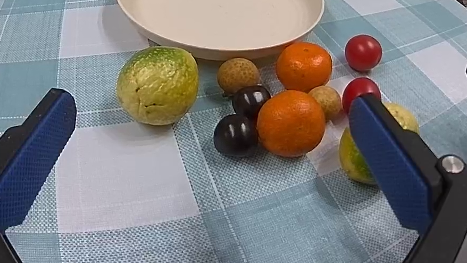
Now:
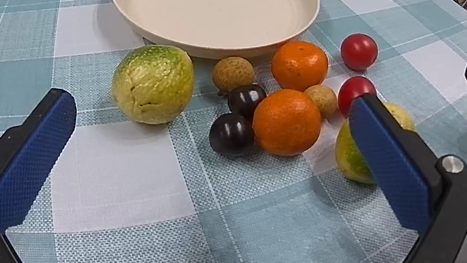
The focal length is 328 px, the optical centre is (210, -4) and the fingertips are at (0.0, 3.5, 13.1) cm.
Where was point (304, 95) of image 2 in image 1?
[308, 96]
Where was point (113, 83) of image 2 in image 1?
[118, 84]
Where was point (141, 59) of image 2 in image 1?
[146, 61]
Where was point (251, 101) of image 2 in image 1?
[256, 103]
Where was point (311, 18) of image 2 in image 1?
[316, 20]
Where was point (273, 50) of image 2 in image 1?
[277, 52]
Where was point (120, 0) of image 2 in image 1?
[125, 1]
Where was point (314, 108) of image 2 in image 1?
[318, 109]
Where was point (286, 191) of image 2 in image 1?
[290, 192]
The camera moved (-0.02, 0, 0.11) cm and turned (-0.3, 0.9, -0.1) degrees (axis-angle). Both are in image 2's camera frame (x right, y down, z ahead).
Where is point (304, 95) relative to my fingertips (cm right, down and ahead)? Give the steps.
Match in image 1: (308, 96)
Lens distortion: small
Without the rotation = (308, 96) rotated by (0.3, -0.9, 0.1) degrees = (302, 94)
Disparity in x = 302 - 304 = -2 px, too small to triangulate
Depth by eye ≈ 18.0 cm
Right of the camera ≈ 5.4 cm
Down from the camera ≈ 5.8 cm
From the fingertips = (right, down, depth) - fingertips = (5.4, 5.8, 18.0) - (0.0, 3.5, 13.1) = (5.4, 2.3, 4.9) cm
Between the fingers? no
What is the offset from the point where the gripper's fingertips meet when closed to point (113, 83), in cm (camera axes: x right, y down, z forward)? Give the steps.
Match in image 1: (118, 84)
Lens distortion: small
Without the rotation = (118, 84) rotated by (0.3, -0.9, 0.1) degrees = (112, 82)
Disparity in x = 112 - 113 = -1 px, too small to triangulate
Depth by eye ≈ 18.7 cm
Right of the camera ≈ -5.9 cm
Down from the camera ≈ 5.2 cm
From the fingertips = (right, down, depth) - fingertips = (-5.9, 5.2, 18.7) - (0.0, 3.5, 13.1) = (-5.9, 1.7, 5.6) cm
Between the fingers? no
